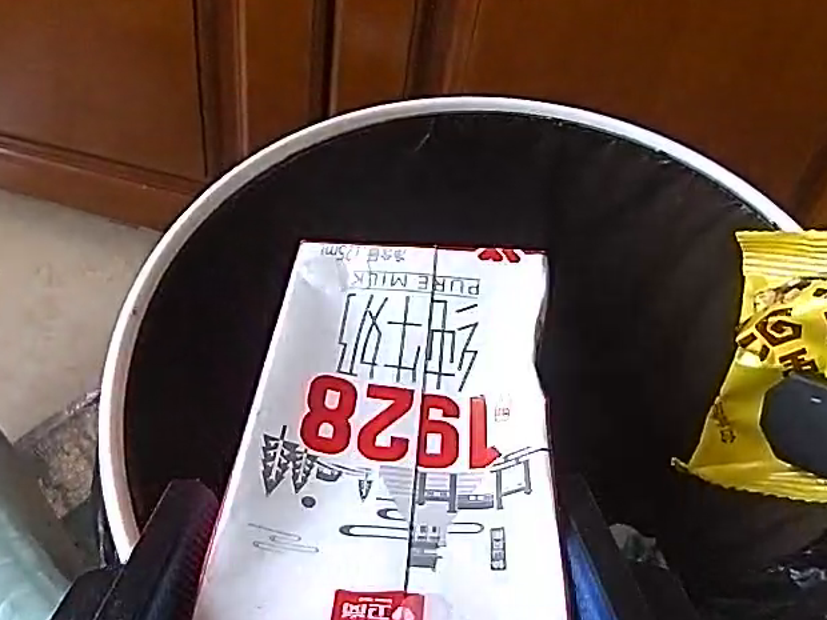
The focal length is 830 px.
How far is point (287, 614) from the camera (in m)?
0.09
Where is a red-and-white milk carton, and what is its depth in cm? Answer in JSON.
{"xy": [382, 600], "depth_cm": 9.4}
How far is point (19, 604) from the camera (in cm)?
15.9
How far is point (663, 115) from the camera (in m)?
0.53
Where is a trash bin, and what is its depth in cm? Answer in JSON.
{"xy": [634, 222], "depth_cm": 25.2}
